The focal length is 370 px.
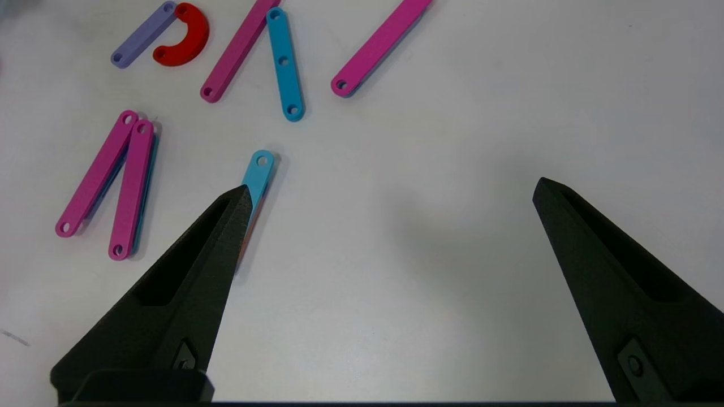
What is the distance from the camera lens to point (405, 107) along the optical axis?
0.317m

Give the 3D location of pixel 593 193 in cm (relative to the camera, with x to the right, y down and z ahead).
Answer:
(17.5, -1.2, 28.0)

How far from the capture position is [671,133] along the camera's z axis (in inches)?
11.08

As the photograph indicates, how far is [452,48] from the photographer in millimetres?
322

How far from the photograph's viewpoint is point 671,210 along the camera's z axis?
0.884 ft

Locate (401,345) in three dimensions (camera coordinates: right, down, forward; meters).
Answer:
(0.028, 0.103, 0.275)

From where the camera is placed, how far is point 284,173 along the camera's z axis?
0.320 metres

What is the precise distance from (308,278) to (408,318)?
85 millimetres

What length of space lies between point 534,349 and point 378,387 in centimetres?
11.6

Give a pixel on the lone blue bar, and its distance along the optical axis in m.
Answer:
(259, 172), 0.309 m

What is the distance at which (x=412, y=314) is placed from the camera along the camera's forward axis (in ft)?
0.915

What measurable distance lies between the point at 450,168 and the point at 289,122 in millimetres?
147

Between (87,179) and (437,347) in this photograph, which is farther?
(87,179)

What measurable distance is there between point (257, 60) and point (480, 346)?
31.5 centimetres

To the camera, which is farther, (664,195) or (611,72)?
(611,72)

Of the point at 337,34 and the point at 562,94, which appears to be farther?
the point at 337,34

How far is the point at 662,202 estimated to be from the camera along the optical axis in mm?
271

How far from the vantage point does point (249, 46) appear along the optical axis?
1.143 ft
